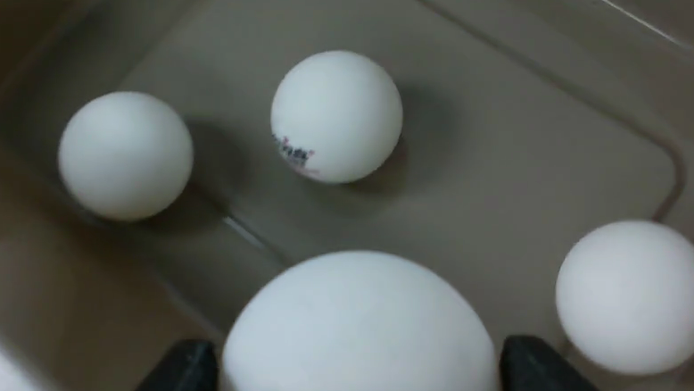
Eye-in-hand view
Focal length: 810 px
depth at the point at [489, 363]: 10 centimeters.
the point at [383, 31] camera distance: 28 centimeters.
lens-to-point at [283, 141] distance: 24 centimeters.
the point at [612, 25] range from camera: 27 centimeters.
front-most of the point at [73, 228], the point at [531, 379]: The point at [531, 379].
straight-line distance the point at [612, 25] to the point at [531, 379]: 20 centimeters.
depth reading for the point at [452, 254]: 25 centimeters.
